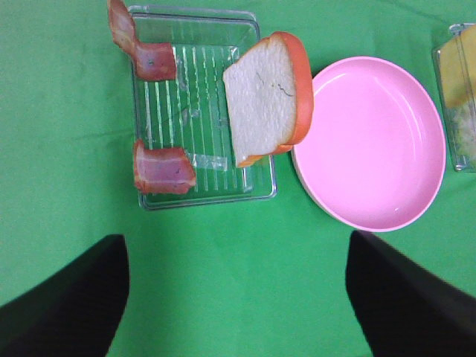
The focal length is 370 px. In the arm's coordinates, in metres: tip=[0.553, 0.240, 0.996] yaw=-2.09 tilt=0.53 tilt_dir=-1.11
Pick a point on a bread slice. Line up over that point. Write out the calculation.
Bread slice: at (268, 85)
Going straight down, the gripper lands at: (152, 210)
Gap right in the picture ≈ 0.089 m
Gap up in the picture ≈ 0.113 m
Picture right, in the arm's axes = (cos(yaw), sin(yaw)) = (cos(-2.09), sin(-2.09)) = (-0.496, -0.868)
Picture up, in the arm's axes = (-sin(yaw), cos(yaw)) = (0.868, -0.496)
Move = gap right × picture right + gap up × picture up = 0.089 × (-0.496, -0.868) + 0.113 × (0.868, -0.496) = (0.054, -0.133) m
New position = tip + move = (0.553, 0.240) + (0.054, -0.133) = (0.607, 0.107) m
Length of the move = √(0.054² + (-0.133)²) = 0.144 m
Lined up to begin with (within 0.02 m)? 0.144 ≥ 0.02, so no
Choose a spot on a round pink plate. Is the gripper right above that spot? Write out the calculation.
Round pink plate: at (369, 159)
Going straight down, the gripper lands at: (152, 210)
Gap right in the picture ≈ 0.264 m
Gap up in the picture ≈ 0.061 m
Picture right, in the arm's axes = (cos(yaw), sin(yaw)) = (cos(-2.09), sin(-2.09)) = (-0.496, -0.868)
Picture up, in the arm's axes = (-sin(yaw), cos(yaw)) = (0.868, -0.496)
Move = gap right × picture right + gap up × picture up = 0.264 × (-0.496, -0.868) + 0.061 × (0.868, -0.496) = (-0.078, -0.259) m
New position = tip + move = (0.553, 0.240) + (-0.078, -0.259) = (0.475, -0.019) m
Length of the move = √((-0.078)² + (-0.259)²) = 0.270 m
Lined up (within 0.02 m)? 0.270 ≥ 0.02, so no
